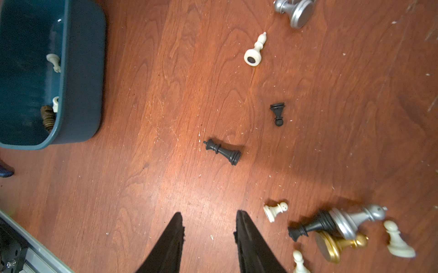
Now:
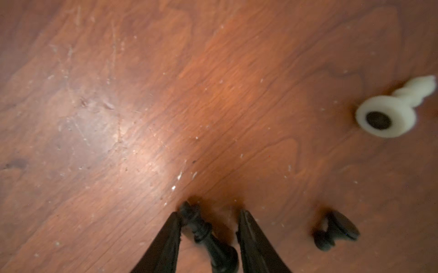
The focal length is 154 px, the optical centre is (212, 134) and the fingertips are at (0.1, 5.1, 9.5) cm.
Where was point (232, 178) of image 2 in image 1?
[219, 121]
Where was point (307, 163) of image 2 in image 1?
[245, 94]
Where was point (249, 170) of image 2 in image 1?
[224, 113]
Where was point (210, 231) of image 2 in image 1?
[220, 146]
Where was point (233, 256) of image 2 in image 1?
[237, 151]
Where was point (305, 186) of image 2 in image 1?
[252, 103]
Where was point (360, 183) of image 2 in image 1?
[277, 85]
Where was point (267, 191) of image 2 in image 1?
[237, 117]
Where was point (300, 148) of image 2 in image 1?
[237, 91]
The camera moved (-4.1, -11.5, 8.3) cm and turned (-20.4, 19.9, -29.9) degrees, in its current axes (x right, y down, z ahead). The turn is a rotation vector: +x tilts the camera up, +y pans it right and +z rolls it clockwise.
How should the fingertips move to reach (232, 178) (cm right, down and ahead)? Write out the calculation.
Same point in image 1: (219, 121)
Lens distortion: small
Without the rotation = (219, 121) rotated by (20.4, -19.9, 29.9) degrees = (186, 53)
Shift in y = 53 - 178 = -125 px
Pixels from centre = 53 - 134 = -81 px
Depth = (focal length * move down - pixels from centre * move ahead) / shift = (154 * (-11.5) - (-81) * 8.3) / (-125) = (-1771 - (-672.3)) / (-125) = -1098.7 / (-125) = 8.8 cm
Right of the camera = (x - centre x) * depth / focal length = (232 - 212) * 8.8 / 154 = 1.1 cm
Down from the camera = (y - centre y) * depth / focal length = (178 - 134) * 8.8 / 154 = 2.5 cm
Offset = (right, down, depth) - fingertips = (1.1, 2.5, 8.8) - (0.1, 5.1, 9.5) = (1.0, -2.6, -0.7) cm
Would closing now pinch that exact spot? no
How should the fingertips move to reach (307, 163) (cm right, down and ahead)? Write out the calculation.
Same point in image 1: (245, 94)
Lens distortion: small
Without the rotation = (245, 94) rotated by (20.4, -19.9, 29.9) degrees = (226, 43)
Shift in y = 43 - 163 = -120 px
Pixels from centre = 43 - 134 = -91 px
Depth = (focal length * move down - pixels from centre * move ahead) / shift = (154 * (-11.5) - (-91) * 8.3) / (-120) = (-1771 - (-755.3)) / (-120) = -1015.7 / (-120) = 8.5 cm
Right of the camera = (x - centre x) * depth / focal length = (307 - 212) * 8.5 / 154 = 5.2 cm
Down from the camera = (y - centre y) * depth / focal length = (163 - 134) * 8.5 / 154 = 1.6 cm
Offset = (right, down, depth) - fingertips = (5.2, 1.6, 8.5) - (0.1, 5.1, 9.5) = (5.1, -3.5, -1.0) cm
Would closing now pinch that exact spot? no
